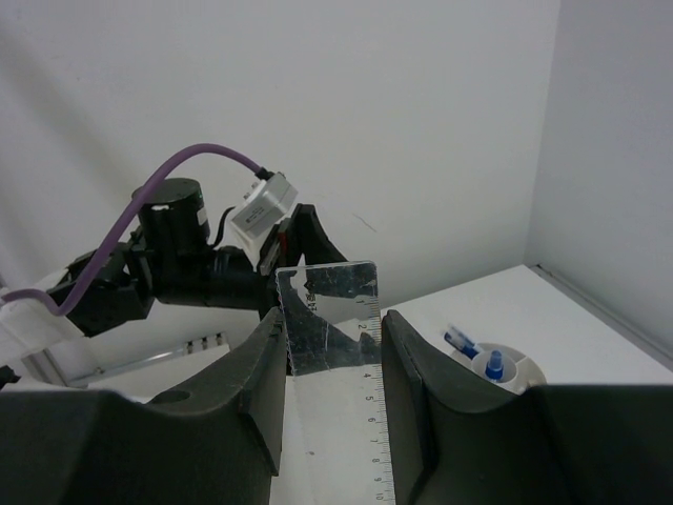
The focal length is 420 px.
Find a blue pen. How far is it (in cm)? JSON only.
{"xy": [454, 336], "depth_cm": 62.6}
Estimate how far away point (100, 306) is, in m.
0.368
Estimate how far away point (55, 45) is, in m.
0.584
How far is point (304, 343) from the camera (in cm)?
14.2
